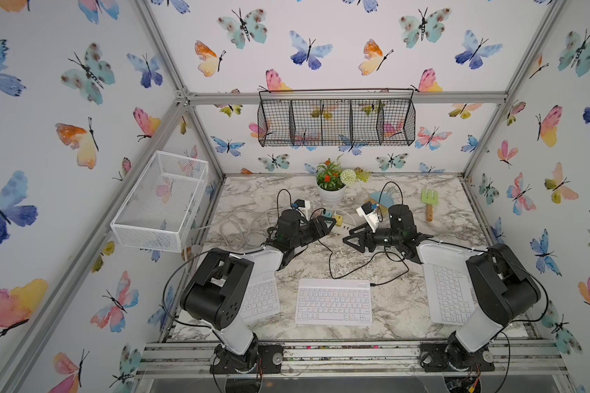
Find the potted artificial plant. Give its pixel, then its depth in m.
(332, 181), 1.006 m
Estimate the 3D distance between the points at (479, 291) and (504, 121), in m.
0.80
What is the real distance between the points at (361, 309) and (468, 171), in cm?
83.7
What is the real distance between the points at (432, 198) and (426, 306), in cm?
48.2
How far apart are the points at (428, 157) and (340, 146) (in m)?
0.41
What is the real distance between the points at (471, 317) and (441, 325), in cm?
26.5
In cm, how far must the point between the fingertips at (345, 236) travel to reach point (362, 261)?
16.0
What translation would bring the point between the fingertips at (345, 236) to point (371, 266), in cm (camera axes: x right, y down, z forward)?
9.7, 12.3, 8.2
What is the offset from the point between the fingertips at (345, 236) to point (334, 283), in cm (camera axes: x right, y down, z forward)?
-3.8, 16.9, 3.7
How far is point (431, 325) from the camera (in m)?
0.82
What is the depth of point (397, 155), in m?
1.20
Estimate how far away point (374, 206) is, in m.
0.79
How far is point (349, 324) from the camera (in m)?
0.82
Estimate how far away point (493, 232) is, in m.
1.08
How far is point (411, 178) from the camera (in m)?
1.23
